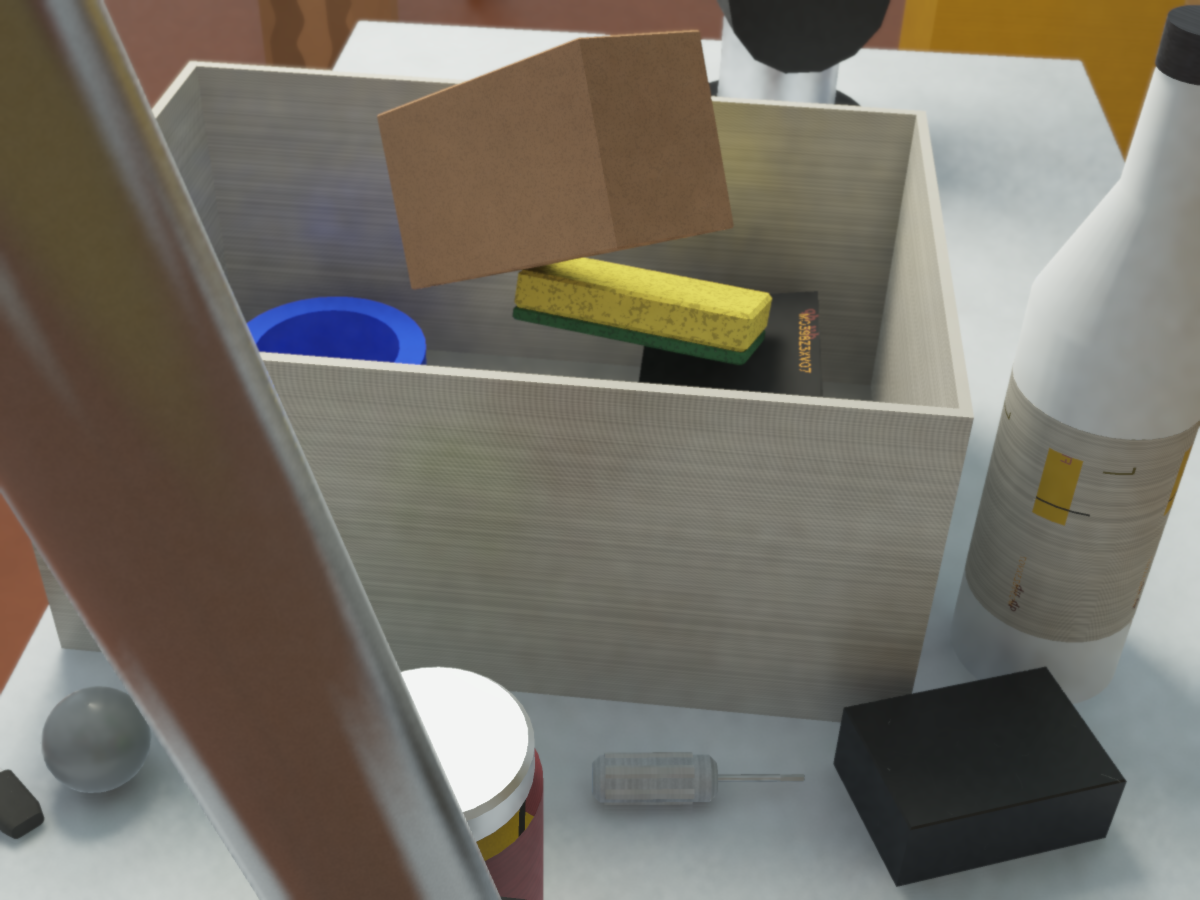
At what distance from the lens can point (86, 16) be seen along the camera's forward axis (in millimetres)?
200

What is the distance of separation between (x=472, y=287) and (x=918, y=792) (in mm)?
395

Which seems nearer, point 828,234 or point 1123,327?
point 1123,327

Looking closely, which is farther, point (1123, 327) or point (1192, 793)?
point (1192, 793)

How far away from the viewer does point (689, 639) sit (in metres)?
0.630

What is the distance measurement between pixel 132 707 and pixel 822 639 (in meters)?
0.285

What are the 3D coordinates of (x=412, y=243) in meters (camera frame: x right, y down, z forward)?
(-0.088, -0.097, 0.695)

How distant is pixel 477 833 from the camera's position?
0.438m

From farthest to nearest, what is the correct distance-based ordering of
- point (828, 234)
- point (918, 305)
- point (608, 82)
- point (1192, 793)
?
1. point (828, 234)
2. point (918, 305)
3. point (1192, 793)
4. point (608, 82)

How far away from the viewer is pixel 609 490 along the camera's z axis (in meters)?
0.584

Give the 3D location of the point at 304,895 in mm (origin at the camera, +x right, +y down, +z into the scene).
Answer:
(-60, 90, 300)

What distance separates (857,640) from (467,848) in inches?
12.68

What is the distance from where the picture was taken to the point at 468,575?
2.036ft

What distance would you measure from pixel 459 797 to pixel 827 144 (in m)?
0.444

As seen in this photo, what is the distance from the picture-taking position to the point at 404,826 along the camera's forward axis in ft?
0.987

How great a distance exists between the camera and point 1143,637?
2.289ft

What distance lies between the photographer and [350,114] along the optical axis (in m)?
0.778

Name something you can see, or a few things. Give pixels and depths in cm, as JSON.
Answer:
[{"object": "bottle", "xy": [1096, 411], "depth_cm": 56.6}, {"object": "ball", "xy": [95, 739], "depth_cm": 58.6}]
